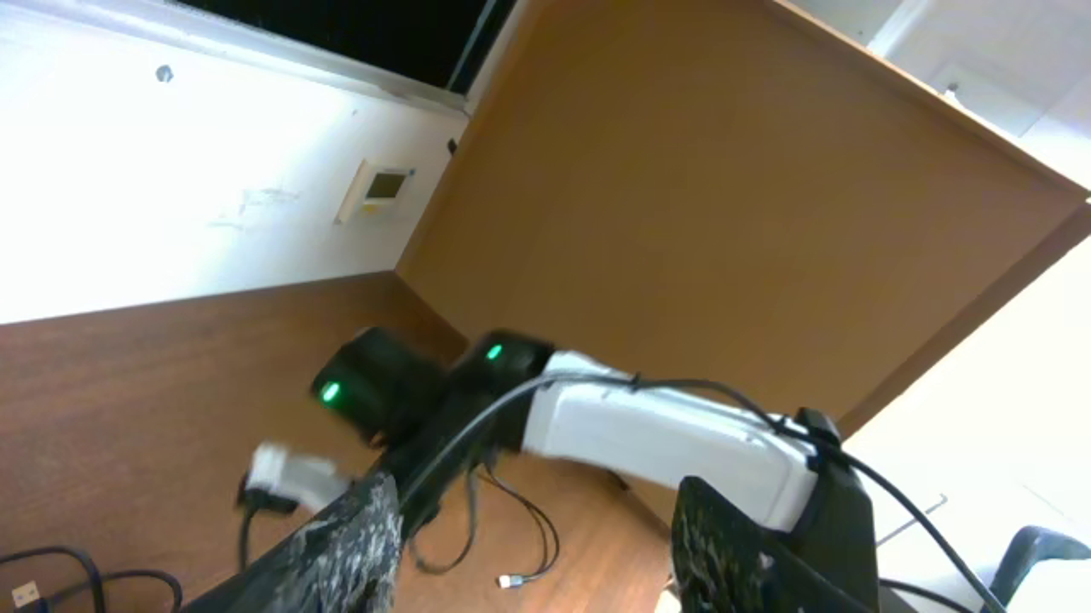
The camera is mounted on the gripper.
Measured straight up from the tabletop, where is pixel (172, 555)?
It's 0.0 inches up.
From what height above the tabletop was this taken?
The camera is at 23.0 inches.
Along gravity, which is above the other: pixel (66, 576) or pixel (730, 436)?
It's pixel (730, 436).
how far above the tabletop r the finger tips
The drop is 20.5 inches.
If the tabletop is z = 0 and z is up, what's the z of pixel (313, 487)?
Its height is 9.3 inches.
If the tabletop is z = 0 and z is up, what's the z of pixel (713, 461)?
Its height is 17.0 inches.
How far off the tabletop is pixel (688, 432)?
It's 17.2 inches up.
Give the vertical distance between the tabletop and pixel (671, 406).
Its height is 17.3 inches.
